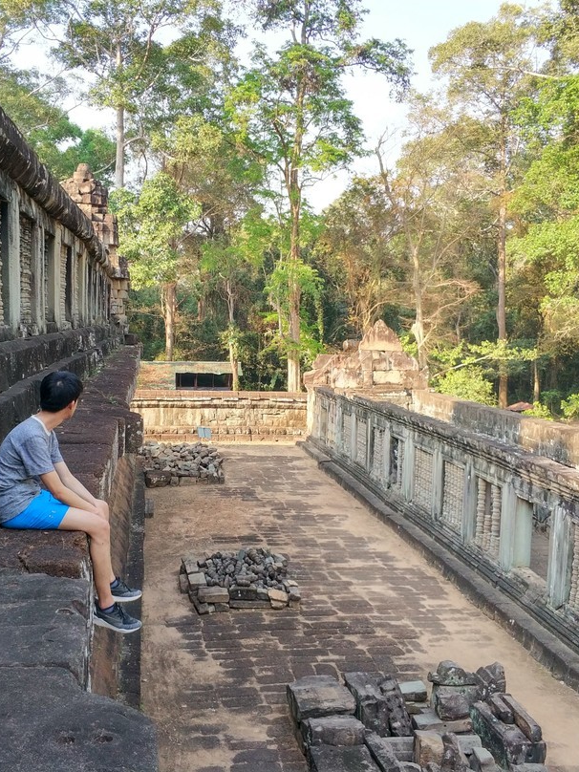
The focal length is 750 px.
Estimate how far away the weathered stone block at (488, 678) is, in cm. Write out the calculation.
Edges: (494, 662), (504, 693)
Actual size ≈ 22.8 cm
Size in the image = √((504 − 494)² + (693 − 662)²) = 33 px
Depth = focal length × actual size / size in the image = 750 × 22.8 / 33 = 518.2 cm
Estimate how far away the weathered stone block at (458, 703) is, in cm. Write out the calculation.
Edges: (431, 698), (480, 698)
Actual size ≈ 33.2 cm
Size in the image = 480 − 431 = 49 px
Depth = focal length × actual size / size in the image = 750 × 33.2 / 49 = 508.2 cm
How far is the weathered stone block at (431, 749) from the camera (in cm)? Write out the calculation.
Edges: (431, 730), (431, 767)
Actual size ≈ 21.4 cm
Size in the image = 767 − 730 = 37 px
Depth = focal length × actual size / size in the image = 750 × 21.4 / 37 = 433.8 cm
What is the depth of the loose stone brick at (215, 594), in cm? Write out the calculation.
Edges: (196, 595), (229, 594)
Actual size ≈ 30.0 cm
Size in the image = √((229 − 196)² + (595 − 594)²) = 33 px
Depth = focal length × actual size / size in the image = 750 × 30.0 / 33 = 681.8 cm
